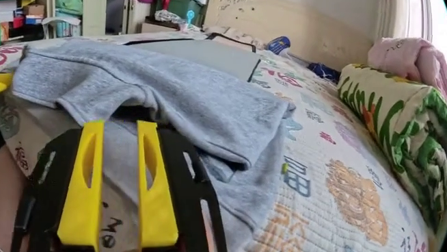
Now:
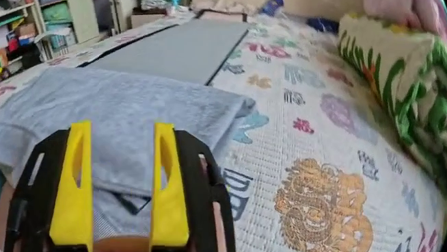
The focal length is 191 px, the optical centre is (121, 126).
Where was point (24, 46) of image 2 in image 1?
[29, 25]
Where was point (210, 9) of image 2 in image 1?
[222, 34]
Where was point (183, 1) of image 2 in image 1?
[196, 21]
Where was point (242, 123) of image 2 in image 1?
[285, 124]
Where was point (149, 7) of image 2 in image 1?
[162, 19]
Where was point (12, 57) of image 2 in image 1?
[14, 34]
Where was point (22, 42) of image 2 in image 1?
[28, 21]
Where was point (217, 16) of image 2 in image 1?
[228, 42]
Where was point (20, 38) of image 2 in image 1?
[27, 16]
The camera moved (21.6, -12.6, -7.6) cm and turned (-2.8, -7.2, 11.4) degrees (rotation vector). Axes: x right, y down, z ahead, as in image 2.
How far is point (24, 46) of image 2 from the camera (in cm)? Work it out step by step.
Match in image 1: (29, 25)
Lens distortion: too large to triangulate
Depth ≈ 351.4 cm
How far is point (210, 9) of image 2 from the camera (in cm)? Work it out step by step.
Match in image 1: (222, 34)
Lens distortion: too large to triangulate
Depth ≈ 230.1 cm
